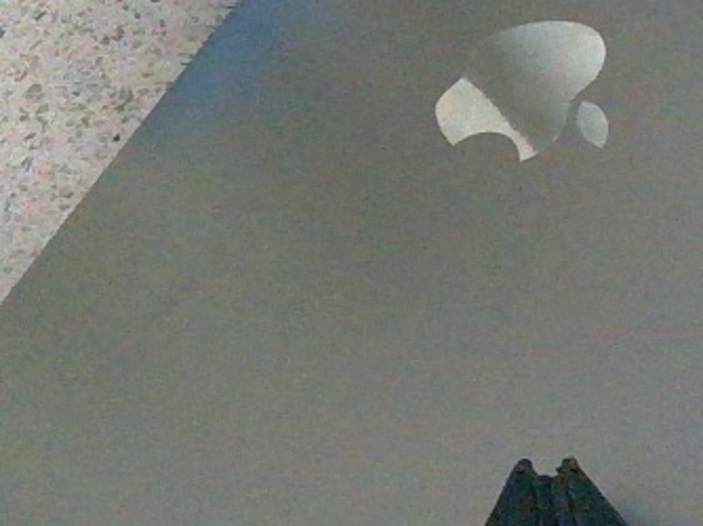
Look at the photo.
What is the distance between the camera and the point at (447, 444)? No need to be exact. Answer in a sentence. The camera is 12 centimeters from the point at (447, 444).
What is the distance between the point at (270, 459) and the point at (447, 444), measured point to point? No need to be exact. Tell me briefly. 4 centimeters or so.
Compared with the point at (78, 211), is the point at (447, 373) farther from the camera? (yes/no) No
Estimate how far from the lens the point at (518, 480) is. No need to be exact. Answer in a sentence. It's roughly 9 centimeters from the lens.
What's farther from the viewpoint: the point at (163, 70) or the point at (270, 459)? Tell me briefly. The point at (163, 70), by depth.
